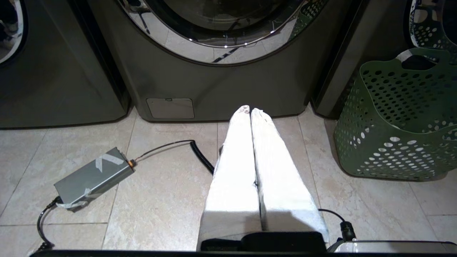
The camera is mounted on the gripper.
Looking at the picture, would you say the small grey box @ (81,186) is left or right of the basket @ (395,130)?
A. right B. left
B. left
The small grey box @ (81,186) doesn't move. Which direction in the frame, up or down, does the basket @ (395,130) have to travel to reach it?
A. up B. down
B. down
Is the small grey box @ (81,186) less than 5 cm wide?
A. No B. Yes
A. No
